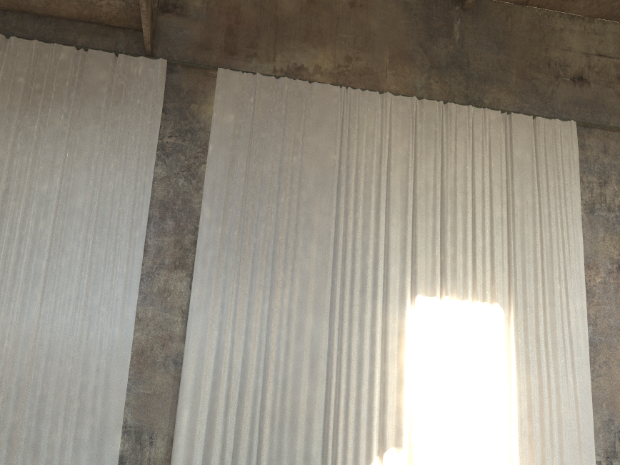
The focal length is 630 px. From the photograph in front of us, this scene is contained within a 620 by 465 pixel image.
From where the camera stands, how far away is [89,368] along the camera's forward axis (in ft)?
34.0

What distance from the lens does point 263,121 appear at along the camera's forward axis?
12590 mm

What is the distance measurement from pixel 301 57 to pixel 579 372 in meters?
8.39

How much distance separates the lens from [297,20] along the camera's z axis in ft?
45.0

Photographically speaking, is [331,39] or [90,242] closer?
[90,242]

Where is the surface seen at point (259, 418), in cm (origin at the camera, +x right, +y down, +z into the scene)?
(-87, 322, 1059)

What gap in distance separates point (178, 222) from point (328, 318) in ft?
10.9

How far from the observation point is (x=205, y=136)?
12428 millimetres

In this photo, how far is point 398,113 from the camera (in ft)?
43.2

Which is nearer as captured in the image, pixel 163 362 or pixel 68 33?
pixel 163 362

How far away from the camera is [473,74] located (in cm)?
1406

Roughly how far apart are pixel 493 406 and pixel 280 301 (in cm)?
443

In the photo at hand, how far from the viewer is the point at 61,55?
12286mm

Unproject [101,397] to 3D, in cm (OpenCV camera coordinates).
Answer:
(-351, 276, 1025)

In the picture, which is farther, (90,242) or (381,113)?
(381,113)

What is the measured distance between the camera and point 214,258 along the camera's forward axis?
450 inches

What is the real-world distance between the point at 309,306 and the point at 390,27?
653cm

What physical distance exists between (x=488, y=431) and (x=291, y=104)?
7297 mm

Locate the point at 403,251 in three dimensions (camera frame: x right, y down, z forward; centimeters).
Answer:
(181, 37, 1215)

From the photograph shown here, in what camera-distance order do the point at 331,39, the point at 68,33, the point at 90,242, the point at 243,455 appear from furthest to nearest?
the point at 331,39 → the point at 68,33 → the point at 90,242 → the point at 243,455

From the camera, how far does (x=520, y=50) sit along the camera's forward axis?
14.5 m

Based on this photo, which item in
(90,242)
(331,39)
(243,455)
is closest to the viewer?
(243,455)

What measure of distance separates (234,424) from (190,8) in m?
8.41
